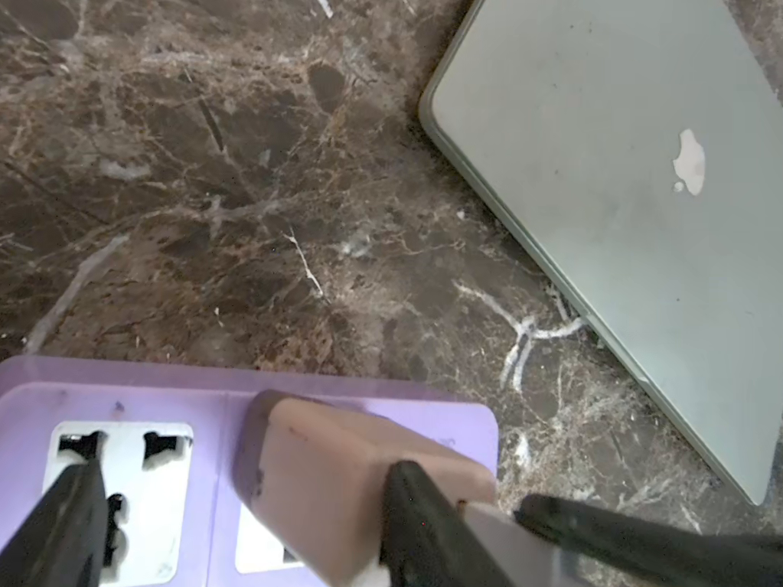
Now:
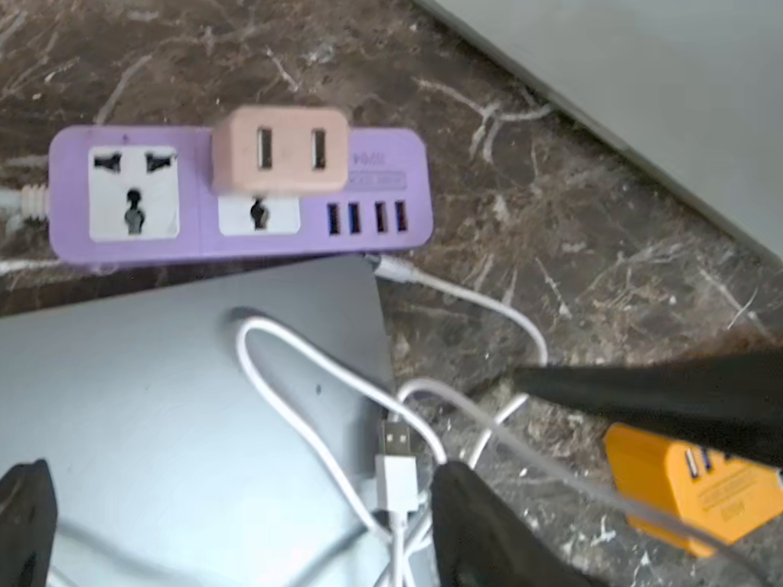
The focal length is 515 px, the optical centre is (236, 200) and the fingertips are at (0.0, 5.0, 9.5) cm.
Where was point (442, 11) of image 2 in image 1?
[499, 204]
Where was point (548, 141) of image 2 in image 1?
[574, 364]
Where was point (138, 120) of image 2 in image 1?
[100, 348]
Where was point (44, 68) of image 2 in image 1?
out of view
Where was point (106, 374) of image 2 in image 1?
out of view
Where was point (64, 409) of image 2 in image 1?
out of view
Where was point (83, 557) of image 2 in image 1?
out of view
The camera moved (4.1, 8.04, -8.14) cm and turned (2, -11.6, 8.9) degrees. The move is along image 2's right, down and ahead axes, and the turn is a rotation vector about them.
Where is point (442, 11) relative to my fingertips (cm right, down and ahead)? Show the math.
Same point in image 1: (499, 204)
Lens distortion: small
Corrected for the turn = (499, 204) rotated by (-2, 11.6, -8.9) degrees = (646, 168)
Disparity in x = 646 - 442 = 204 px
Pixels from centre = 646 - 236 = 410 px
Depth = (focal length × move right - pixels from centre × move ahead) / disparity = (515 × 4.1 - 410 × (-8.14)) / 204 = (2111.5 - (-3337.4)) / 204 = 5448.9 / 204 = 26.7 cm
Right of the camera ≈ 10.7 cm
Down from the camera ≈ -9.2 cm
From the fingertips = (right, down, depth) - fingertips = (10.7, -9.2, 26.7) - (0.0, 5.0, 9.5) = (10.7, -14.2, 17.2) cm
Between the fingers? no
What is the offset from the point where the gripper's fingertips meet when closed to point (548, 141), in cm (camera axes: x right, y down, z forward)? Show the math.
Same point in image 1: (574, 364)
Lens distortion: small
Corrected for the turn = (574, 364) rotated by (-2, 11.6, -8.9) degrees = (783, 342)
Disparity in x = 783 - 548 = 235 px
Pixels from centre = 783 - 236 = 547 px
Depth = (focal length × move right - pixels from centre × move ahead) / disparity = (515 × 4.1 - 547 × (-8.14)) / 235 = (2111.5 - (-4452.58)) / 235 = 6564.08 / 235 = 27.9 cm
Right of the camera ≈ 17.0 cm
Down from the camera ≈ -3.0 cm
From the fingertips = (right, down, depth) - fingertips = (17.0, -3.0, 27.9) - (0.0, 5.0, 9.5) = (17.0, -8.0, 18.4) cm
Between the fingers? no
